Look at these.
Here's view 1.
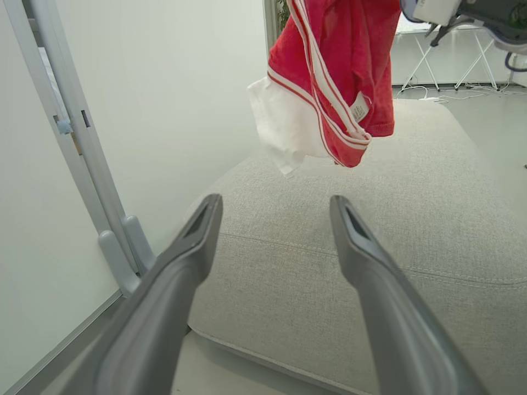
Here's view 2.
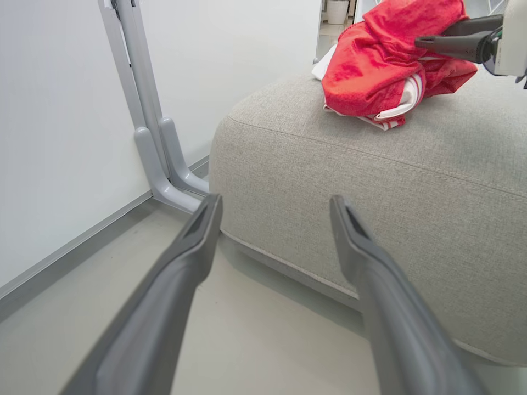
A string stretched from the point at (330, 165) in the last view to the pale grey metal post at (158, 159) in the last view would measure 44 centimetres.
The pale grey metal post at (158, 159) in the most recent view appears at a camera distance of 62 centimetres.
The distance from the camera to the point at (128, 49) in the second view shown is 50 centimetres.
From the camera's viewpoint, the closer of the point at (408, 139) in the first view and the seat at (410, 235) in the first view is the seat at (410, 235) in the first view.
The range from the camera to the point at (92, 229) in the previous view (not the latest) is 57 centimetres.
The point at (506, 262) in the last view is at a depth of 25 centimetres.
